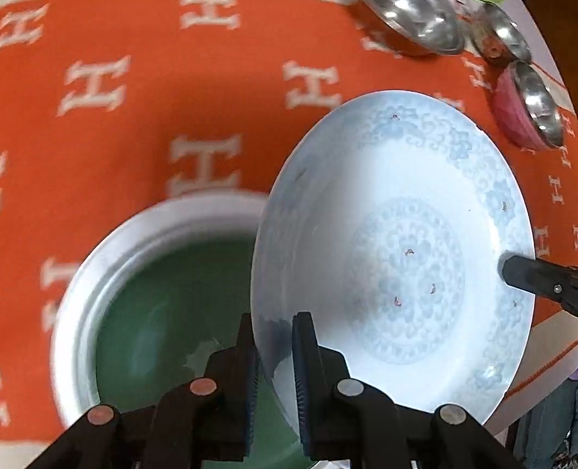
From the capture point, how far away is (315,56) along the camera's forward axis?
0.864 ft

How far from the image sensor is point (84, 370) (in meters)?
0.16

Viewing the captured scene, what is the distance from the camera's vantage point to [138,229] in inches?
7.06

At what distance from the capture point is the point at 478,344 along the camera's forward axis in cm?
17.0

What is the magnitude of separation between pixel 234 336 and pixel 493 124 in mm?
390

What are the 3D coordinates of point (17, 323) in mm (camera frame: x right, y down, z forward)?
(-175, 58, 156)

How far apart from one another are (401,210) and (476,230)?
0.06m

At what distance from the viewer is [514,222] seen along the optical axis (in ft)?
0.55

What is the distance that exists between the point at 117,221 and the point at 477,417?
24.7cm

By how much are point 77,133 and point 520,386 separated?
21.01 inches

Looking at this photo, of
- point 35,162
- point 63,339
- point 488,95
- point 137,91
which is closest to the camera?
point 63,339

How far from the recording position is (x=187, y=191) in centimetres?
21.0

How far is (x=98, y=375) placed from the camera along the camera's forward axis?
16.7cm

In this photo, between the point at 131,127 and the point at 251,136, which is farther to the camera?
the point at 251,136

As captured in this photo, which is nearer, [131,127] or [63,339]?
[63,339]

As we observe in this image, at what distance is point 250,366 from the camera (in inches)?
3.46

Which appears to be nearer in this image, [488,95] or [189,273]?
[189,273]

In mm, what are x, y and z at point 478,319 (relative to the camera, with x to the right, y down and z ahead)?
(115, 51, 173)

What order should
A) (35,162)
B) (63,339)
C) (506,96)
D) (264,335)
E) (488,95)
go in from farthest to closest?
(488,95) > (506,96) > (35,162) > (63,339) > (264,335)

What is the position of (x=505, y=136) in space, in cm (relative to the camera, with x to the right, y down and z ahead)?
(28.5, -12.9, 35.6)

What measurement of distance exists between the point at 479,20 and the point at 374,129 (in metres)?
0.38

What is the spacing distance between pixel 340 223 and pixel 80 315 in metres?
0.15

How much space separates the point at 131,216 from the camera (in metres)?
0.20
